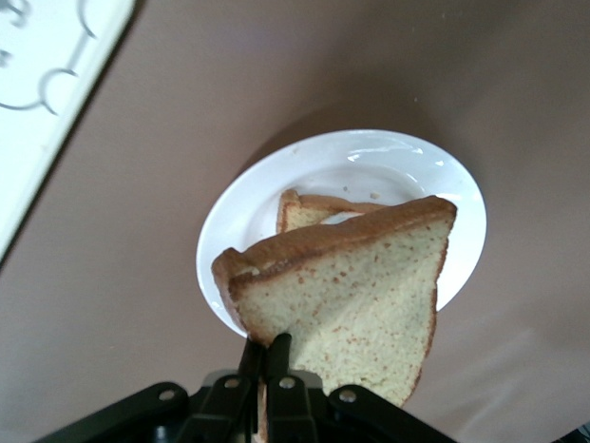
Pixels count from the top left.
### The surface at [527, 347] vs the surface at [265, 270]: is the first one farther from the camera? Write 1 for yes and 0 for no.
1

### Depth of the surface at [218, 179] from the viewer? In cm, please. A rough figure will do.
roughly 27 cm

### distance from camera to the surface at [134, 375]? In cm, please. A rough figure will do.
roughly 39 cm

